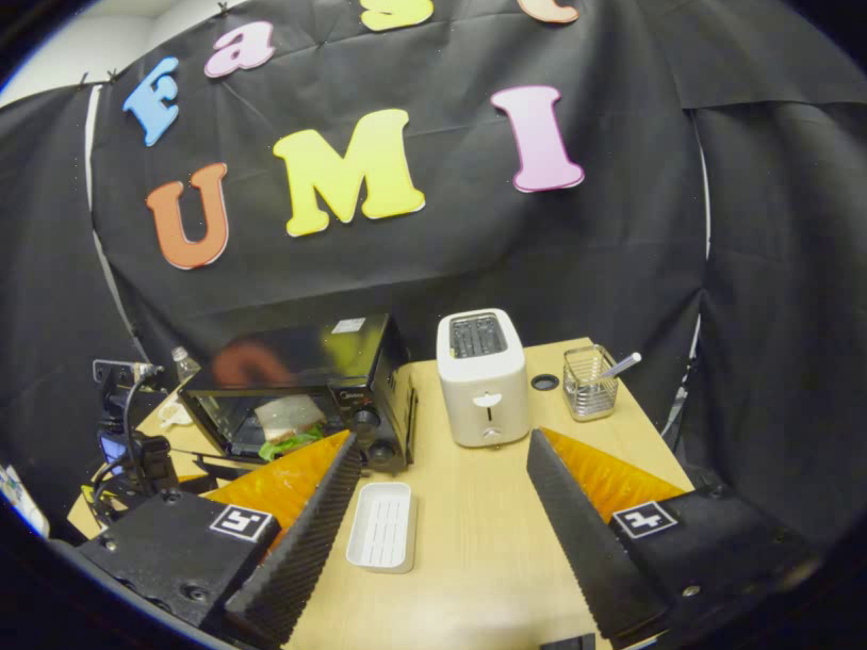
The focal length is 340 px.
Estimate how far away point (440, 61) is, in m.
0.624
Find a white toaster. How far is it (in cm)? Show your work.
Position in the image: (480, 353)
Endpoints: (441, 384), (525, 370)
Size in the image = √((525 - 441)² + (384 - 370)²) = 85 px
Real size ≈ 11.0 cm
Depth = focal length × real size / size in the image = 340 × 11.0 / 85 = 44.0 cm
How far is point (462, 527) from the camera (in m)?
0.335
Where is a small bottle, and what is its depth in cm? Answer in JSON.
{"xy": [186, 367], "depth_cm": 52.5}
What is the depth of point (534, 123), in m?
0.648
